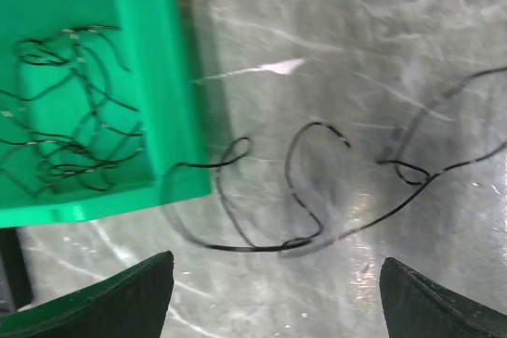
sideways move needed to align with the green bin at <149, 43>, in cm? 6.6 to the left
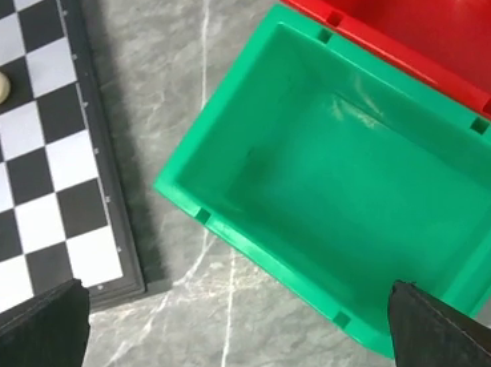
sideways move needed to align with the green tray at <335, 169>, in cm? 5.5 to the right
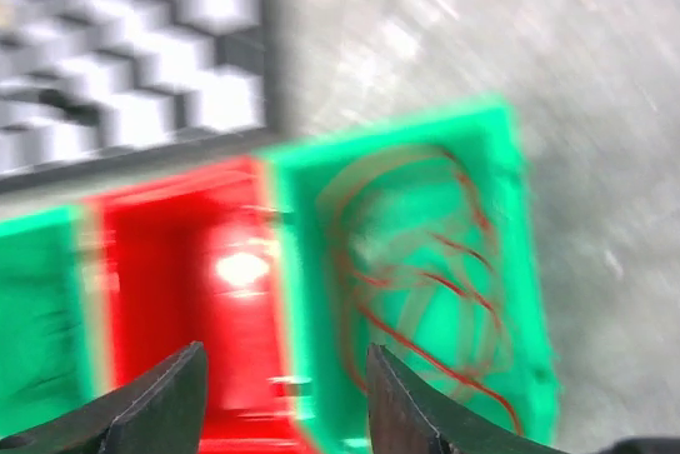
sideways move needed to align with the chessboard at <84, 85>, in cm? 16.1 to the left
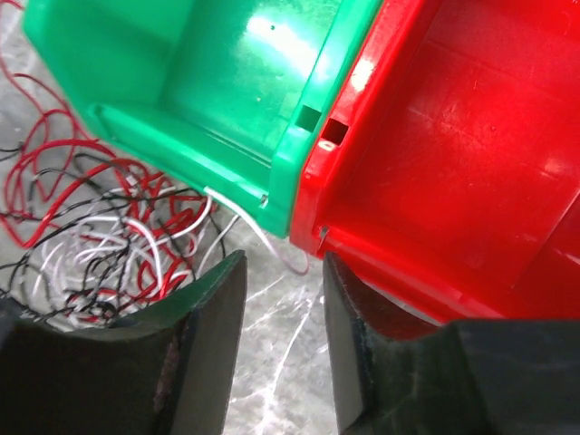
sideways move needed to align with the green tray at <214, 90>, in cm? 4.2 to the left
